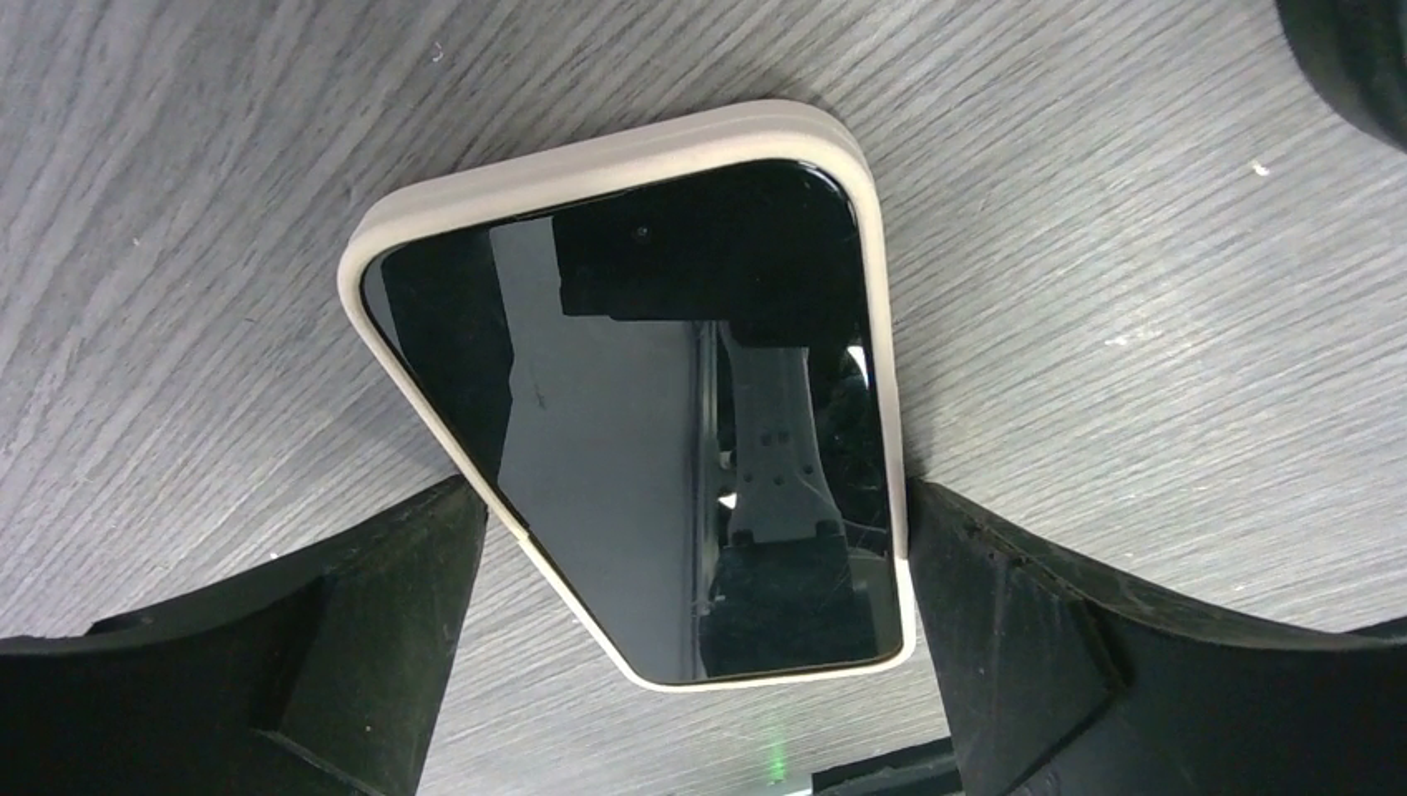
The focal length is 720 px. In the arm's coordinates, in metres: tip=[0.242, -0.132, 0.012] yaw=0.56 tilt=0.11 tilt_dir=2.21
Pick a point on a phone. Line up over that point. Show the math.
Phone: pixel (618, 291)
Where the gripper would land: (688, 488)
Gap right in the picture: about -0.010 m
Gap up in the picture: about 0.057 m
Picture right, in the arm's axes = (cos(yaw), sin(yaw)) = (cos(0.56), sin(0.56)) = (0.847, 0.531)
Picture up, in the arm's axes = (-sin(yaw), cos(yaw)) = (-0.531, 0.847)
Move = gap right * picture right + gap up * picture up = -0.010 * (0.847, 0.531) + 0.057 * (-0.531, 0.847) = (-0.039, 0.043) m
Goal = tip + move = (0.242, -0.132) + (-0.039, 0.043) = (0.203, -0.089) m
Length of the move = sqrt((-0.039)^2 + 0.043^2) = 0.058 m
Lined up before moving (within 0.02 m)? 0.058 >= 0.02, so no
